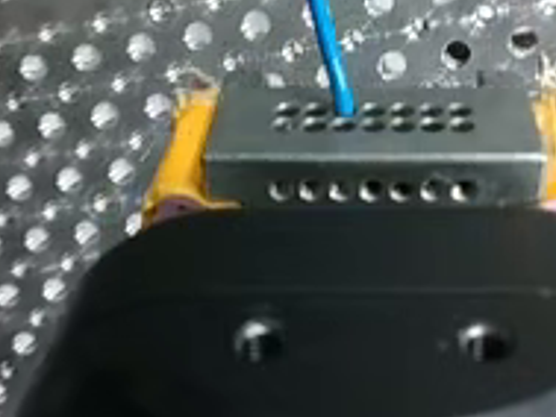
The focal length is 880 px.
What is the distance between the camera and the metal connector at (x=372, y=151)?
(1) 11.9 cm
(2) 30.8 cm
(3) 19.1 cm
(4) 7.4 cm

(1) 11.9 cm

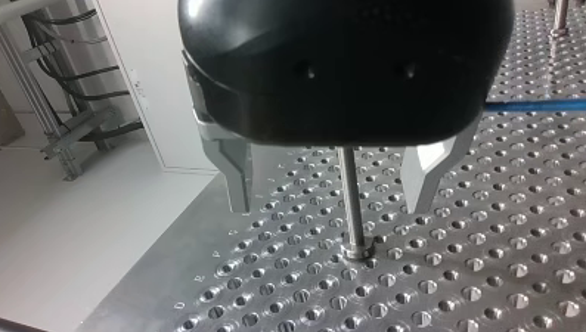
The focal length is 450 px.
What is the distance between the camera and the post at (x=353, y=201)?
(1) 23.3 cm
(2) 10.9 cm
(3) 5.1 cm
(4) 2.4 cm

(1) 23.3 cm

